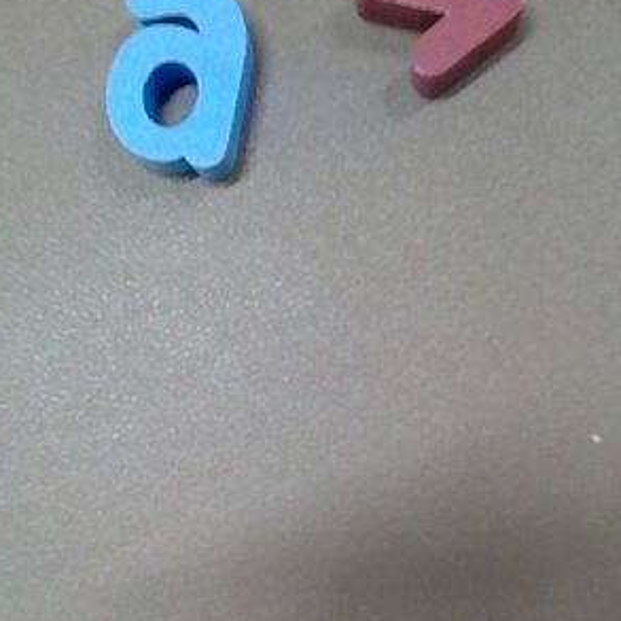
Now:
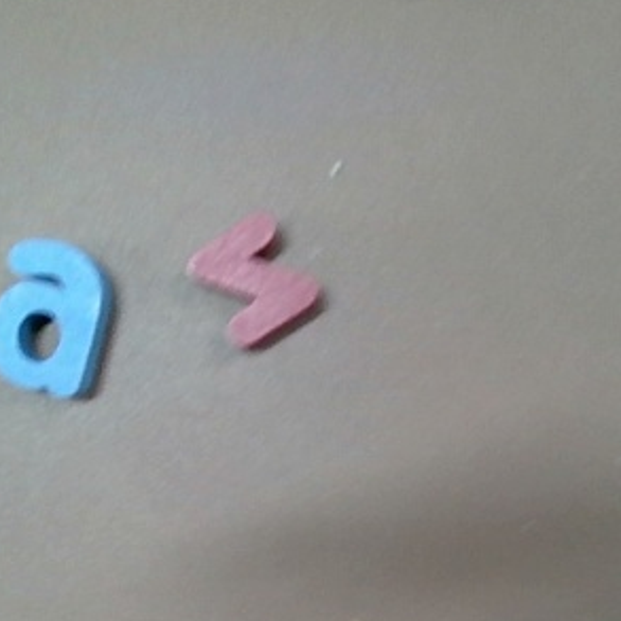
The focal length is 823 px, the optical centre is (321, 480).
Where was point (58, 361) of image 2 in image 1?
[195, 124]
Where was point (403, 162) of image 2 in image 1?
out of view
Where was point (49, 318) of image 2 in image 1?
[181, 74]
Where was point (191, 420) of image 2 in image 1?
[365, 193]
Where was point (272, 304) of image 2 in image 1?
[466, 19]
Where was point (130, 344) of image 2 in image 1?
[281, 105]
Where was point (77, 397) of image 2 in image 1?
[220, 174]
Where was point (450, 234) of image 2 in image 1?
out of view
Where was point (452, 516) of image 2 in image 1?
out of view
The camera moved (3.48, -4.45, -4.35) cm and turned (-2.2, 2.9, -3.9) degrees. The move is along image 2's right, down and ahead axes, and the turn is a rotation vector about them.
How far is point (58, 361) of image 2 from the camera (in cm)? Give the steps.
Match in image 1: (195, 124)
Lens distortion: small
Corrected for the turn = (195, 124) rotated by (2.2, -2.9, 3.9) degrees = (176, 73)
Shift in y = 73 - 361 = -288 px
Pixels from centre = 73 - 480 = -407 px
Depth = (focal length * move down - pixels from centre * move ahead) / shift = (823 * (-4.45) - (-407) * (-4.35)) / (-288) = (-3662.35 - 1770.45) / (-288) = -5432.8 / (-288) = 18.9 cm
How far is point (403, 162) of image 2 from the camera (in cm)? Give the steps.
Match in image 1: out of view, so can't triangulate
Depth: about 18.7 cm
